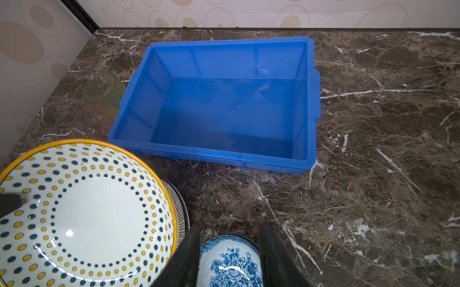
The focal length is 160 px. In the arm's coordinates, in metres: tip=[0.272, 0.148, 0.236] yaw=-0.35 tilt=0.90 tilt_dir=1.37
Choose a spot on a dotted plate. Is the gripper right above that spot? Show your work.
Dotted plate: pixel (91, 230)
Spot straight below the gripper: (251, 223)
Offset right in the picture ≈ -0.199 m
Offset up in the picture ≈ -0.003 m
Picture right, in the arm's axes = (cos(yaw), sin(yaw)) = (cos(-0.35), sin(-0.35)) = (0.939, -0.343)
Picture up, in the arm's axes = (-sin(yaw), cos(yaw)) = (0.343, 0.939)
Move = offset right × picture right + offset up × picture up = -0.199 × (0.939, -0.343) + (-0.003) × (0.343, 0.939) = (-0.188, 0.065) m
Goal = tip + move = (0.272, 0.148) + (-0.188, 0.065) = (0.084, 0.213) m
Distance to move = √((-0.188)² + 0.065²) = 0.199 m
Lined up (within 0.02 m)? 0.199 ≥ 0.02, so no
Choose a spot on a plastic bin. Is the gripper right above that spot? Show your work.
Plastic bin: pixel (219, 102)
Spot straight below the gripper: (251, 223)
Offset right in the picture ≈ -0.061 m
Offset up in the picture ≈ 0.255 m
Picture right, in the arm's axes = (cos(yaw), sin(yaw)) = (cos(-0.35), sin(-0.35)) = (0.939, -0.343)
Picture up, in the arm's axes = (-sin(yaw), cos(yaw)) = (0.343, 0.939)
Move = offset right × picture right + offset up × picture up = -0.061 × (0.939, -0.343) + 0.255 × (0.343, 0.939) = (0.030, 0.260) m
Goal = tip + move = (0.272, 0.148) + (0.030, 0.260) = (0.302, 0.408) m
Distance to move = √(0.030² + 0.260²) = 0.262 m
Lined up (within 0.02 m)? 0.262 ≥ 0.02, so no
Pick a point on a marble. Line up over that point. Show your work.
Marble: pixel (363, 218)
Spot straight below the gripper: (251, 223)
Offset right in the picture ≈ 0.188 m
Offset up in the picture ≈ 0.006 m
Picture right, in the arm's axes = (cos(yaw), sin(yaw)) = (cos(-0.35), sin(-0.35)) = (0.939, -0.343)
Picture up, in the arm's axes = (-sin(yaw), cos(yaw)) = (0.343, 0.939)
Move = offset right × picture right + offset up × picture up = 0.188 × (0.939, -0.343) + 0.006 × (0.343, 0.939) = (0.179, -0.059) m
Goal = tip + move = (0.272, 0.148) + (0.179, -0.059) = (0.451, 0.089) m
Distance to move = √(0.179² + (-0.059)²) = 0.188 m
Already lined up (within 0.02 m)? 0.188 ≥ 0.02, so no
